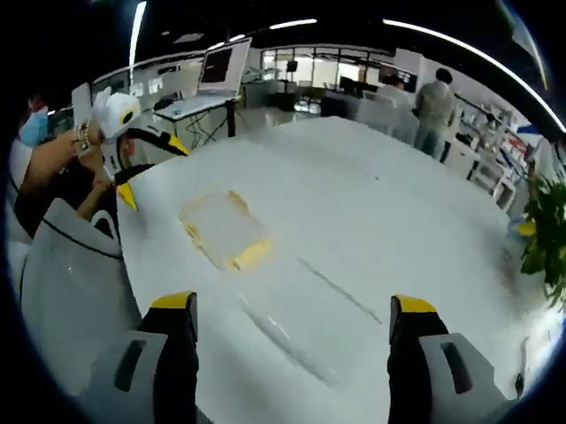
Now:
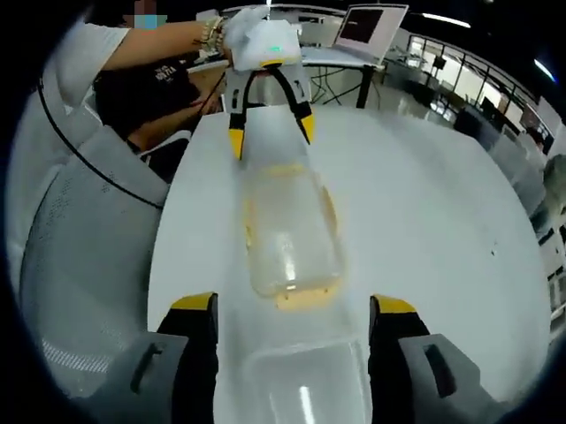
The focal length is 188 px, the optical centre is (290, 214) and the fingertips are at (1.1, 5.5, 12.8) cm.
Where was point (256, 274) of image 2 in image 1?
[213, 259]
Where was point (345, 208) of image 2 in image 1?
[249, 200]
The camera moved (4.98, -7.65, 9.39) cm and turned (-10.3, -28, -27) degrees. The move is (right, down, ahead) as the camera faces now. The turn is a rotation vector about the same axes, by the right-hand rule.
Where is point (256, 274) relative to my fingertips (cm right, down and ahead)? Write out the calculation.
Same point in image 1: (213, 259)
Lens distortion: small
Corrected for the turn = (213, 259) rotated by (10.3, 28, 27) degrees = (303, 207)
Disparity in y = 207 - 274 = -67 px
Pixels from centre = 207 - 214 = -7 px
Depth = (focal length * move down - pixels from centre * move ahead) / disparity = (188 * (-7.65) - (-7) * 9.39) / (-67) = (-1438.2 - (-65.73)) / (-67) = -1372.47 / (-67) = 20.5 cm
Right of the camera ≈ -3.9 cm
Down from the camera ≈ 6.8 cm
Offset = (right, down, depth) - fingertips = (-3.9, 6.8, 20.5) - (1.1, 5.5, 12.8) = (-5.0, 1.3, 7.7) cm
Between the fingers? no
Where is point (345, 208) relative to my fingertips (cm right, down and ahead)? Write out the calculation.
Same point in image 1: (249, 200)
Lens distortion: small
Corrected for the turn = (249, 200) rotated by (10.3, 28, 27) degrees = (360, 169)
Disparity in y = 169 - 208 = -39 px
Pixels from centre = 169 - 214 = -45 px
Depth = (focal length * move down - pixels from centre * move ahead) / disparity = (188 * (-7.65) - (-45) * 9.39) / (-39) = (-1438.2 - (-422.55)) / (-39) = -1015.65 / (-39) = 26.0 cm
Right of the camera ≈ 7.8 cm
Down from the camera ≈ -1.0 cm
Offset = (right, down, depth) - fingertips = (7.8, -1.0, 26.0) - (1.1, 5.5, 12.8) = (6.7, -6.5, 13.2) cm
Between the fingers? no
